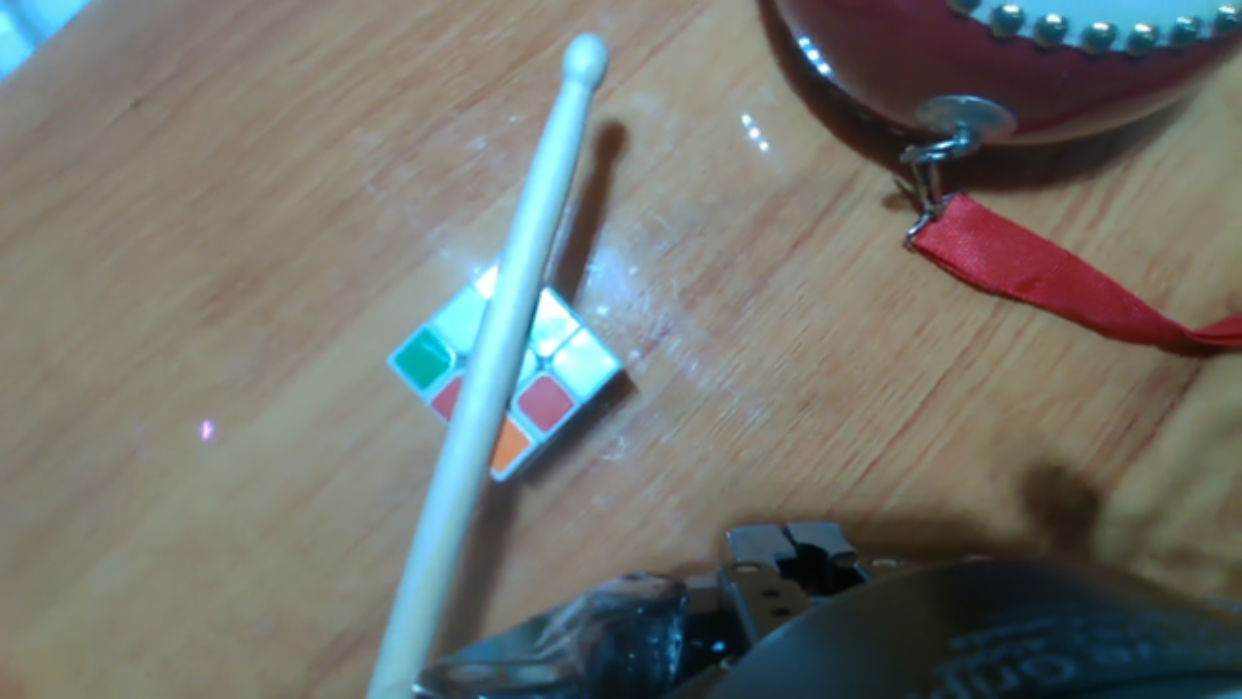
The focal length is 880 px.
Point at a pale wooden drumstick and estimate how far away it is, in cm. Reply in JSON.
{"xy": [493, 366], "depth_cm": 27.4}
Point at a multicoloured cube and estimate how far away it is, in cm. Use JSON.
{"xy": [571, 366], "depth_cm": 28.4}
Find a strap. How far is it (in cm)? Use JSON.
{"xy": [973, 241], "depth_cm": 33.0}
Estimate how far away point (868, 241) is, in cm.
34.3
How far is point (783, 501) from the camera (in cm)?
33.8
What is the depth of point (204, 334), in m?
0.340
